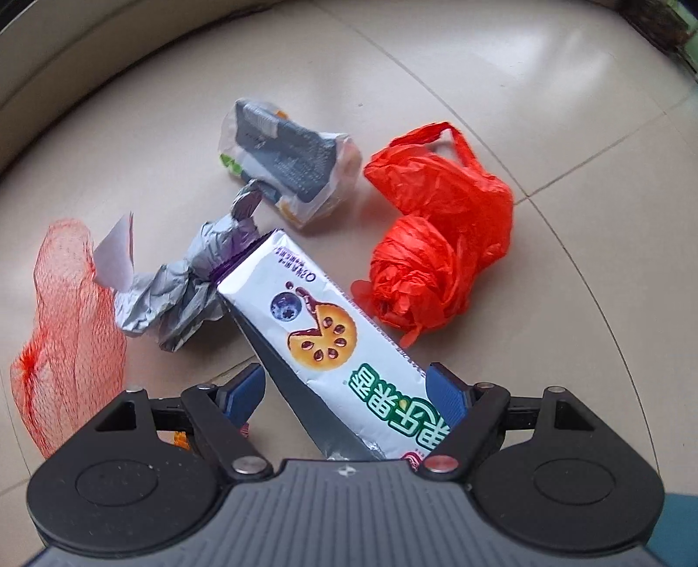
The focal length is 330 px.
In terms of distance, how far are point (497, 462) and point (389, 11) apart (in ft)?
1.718

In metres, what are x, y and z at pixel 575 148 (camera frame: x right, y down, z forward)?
(0.259, -0.163, 0.280)

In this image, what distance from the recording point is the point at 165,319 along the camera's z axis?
19.4 cm

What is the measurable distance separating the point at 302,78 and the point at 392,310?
0.864ft

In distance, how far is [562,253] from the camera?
0.803ft

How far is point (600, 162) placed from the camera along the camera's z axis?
0.915 ft

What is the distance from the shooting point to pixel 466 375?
0.715 ft

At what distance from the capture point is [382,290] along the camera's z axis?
20.1 cm

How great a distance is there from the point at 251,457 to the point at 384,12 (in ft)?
1.708

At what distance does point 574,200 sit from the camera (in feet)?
0.855

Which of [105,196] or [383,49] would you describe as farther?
[383,49]

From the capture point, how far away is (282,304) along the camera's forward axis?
7.06 inches

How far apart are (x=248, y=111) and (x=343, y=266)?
133 mm

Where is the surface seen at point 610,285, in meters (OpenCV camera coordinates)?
(0.250, -0.006, 0.239)

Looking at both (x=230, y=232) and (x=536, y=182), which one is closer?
(x=230, y=232)

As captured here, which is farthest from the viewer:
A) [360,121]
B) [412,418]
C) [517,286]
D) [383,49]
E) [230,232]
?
[383,49]

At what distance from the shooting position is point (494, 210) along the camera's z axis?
0.656 feet
